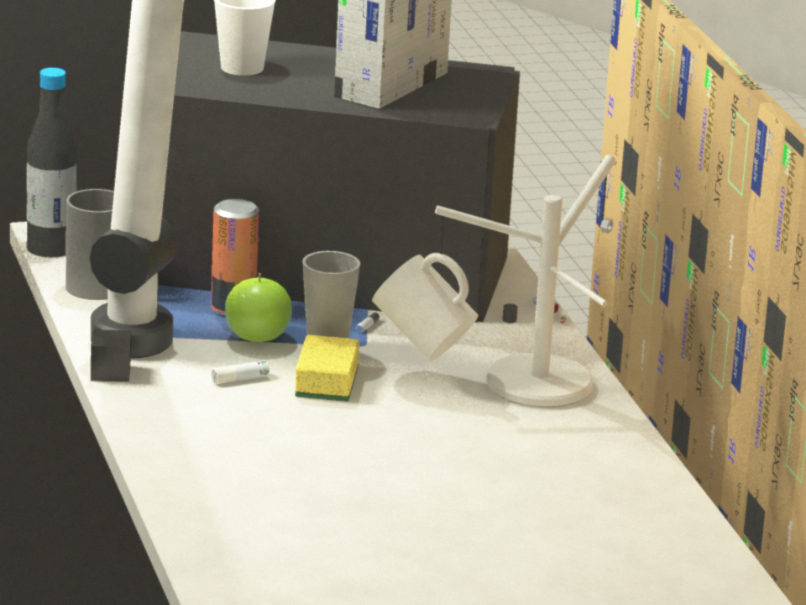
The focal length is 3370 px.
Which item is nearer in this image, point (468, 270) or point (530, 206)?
point (468, 270)

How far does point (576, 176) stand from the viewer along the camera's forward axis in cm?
686.4

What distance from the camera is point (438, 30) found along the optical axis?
4053 mm

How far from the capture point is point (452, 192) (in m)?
3.972

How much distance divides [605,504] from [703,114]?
25.68 inches

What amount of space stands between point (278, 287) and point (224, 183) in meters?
0.165

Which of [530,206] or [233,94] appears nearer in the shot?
[233,94]

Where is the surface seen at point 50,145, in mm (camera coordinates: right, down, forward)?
(-427, -190, 4088)

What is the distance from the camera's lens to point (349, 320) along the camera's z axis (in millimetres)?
3914

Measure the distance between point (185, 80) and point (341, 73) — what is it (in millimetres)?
192

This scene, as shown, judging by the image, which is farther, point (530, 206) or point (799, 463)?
point (530, 206)

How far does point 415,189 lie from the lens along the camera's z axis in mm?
3978

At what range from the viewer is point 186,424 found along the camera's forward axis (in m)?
3.742

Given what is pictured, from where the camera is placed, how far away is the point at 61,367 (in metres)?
4.721

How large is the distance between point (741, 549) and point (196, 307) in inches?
32.15

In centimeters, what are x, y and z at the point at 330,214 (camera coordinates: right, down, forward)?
(-8.6, -10.4, 400.9)

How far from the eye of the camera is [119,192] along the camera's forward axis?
12.578ft
